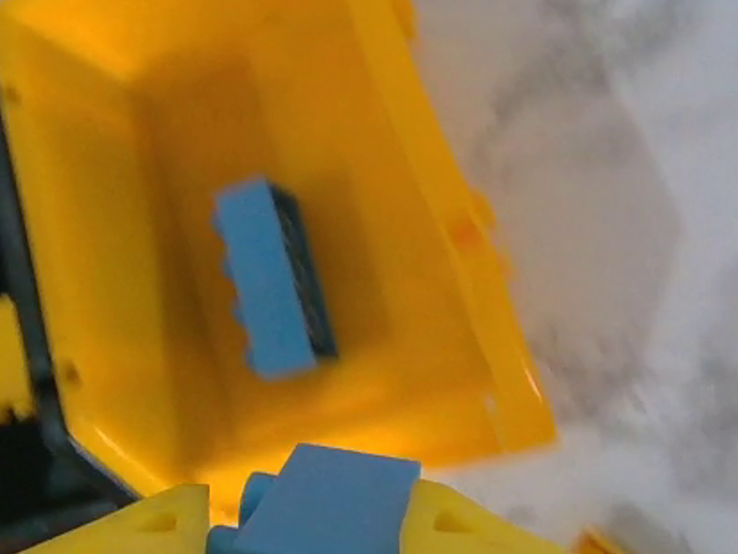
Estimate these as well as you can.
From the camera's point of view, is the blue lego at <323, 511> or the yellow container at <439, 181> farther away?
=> The yellow container.
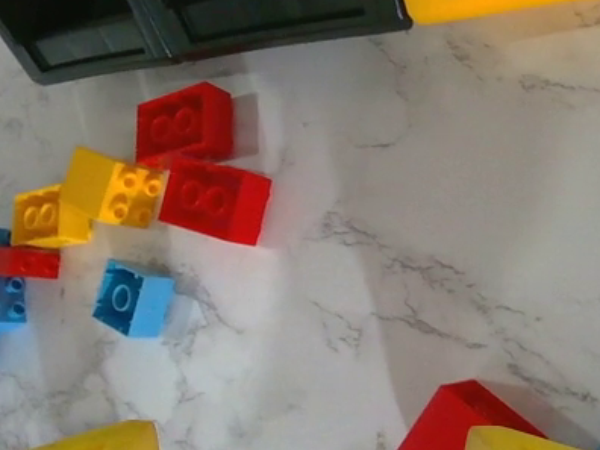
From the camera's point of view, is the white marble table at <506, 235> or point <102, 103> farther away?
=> Point <102, 103>.
